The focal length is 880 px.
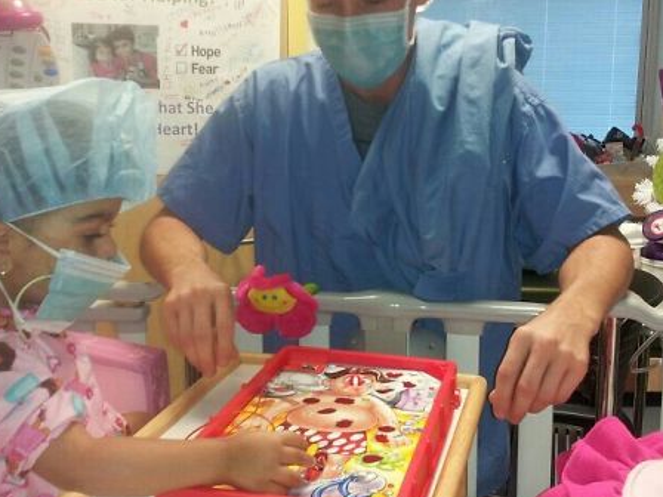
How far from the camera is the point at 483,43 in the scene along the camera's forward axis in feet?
5.39

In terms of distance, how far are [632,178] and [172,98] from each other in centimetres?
226

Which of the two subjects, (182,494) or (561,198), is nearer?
(182,494)

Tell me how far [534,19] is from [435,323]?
3279 millimetres

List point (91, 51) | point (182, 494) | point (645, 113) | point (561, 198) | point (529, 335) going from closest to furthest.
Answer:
point (182, 494)
point (529, 335)
point (561, 198)
point (91, 51)
point (645, 113)

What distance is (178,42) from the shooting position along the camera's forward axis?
246 cm

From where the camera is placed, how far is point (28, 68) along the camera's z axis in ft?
5.54

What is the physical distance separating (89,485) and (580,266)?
33.2 inches

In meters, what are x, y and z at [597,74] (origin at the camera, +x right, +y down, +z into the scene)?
(1.37, -0.89, 4.52)

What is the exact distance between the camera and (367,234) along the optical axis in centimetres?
164

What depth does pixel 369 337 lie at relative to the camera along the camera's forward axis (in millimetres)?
1597

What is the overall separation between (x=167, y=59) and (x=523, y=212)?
4.14ft

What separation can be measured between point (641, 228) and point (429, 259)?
5.06ft

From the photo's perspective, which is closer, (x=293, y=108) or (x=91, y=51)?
(x=293, y=108)

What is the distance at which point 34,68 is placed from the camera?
1722mm

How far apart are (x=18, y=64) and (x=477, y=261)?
0.92 metres

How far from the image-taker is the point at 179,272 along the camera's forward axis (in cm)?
144

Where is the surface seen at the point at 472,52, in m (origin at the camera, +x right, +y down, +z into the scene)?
(0.26, -0.36, 1.63)

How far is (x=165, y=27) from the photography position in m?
2.44

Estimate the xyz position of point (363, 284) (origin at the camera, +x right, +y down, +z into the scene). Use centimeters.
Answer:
(6, 7, 169)

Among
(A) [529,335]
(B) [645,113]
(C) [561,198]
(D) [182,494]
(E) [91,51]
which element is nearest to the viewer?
(D) [182,494]

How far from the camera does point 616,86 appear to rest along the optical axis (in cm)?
451

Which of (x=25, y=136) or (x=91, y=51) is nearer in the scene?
(x=25, y=136)
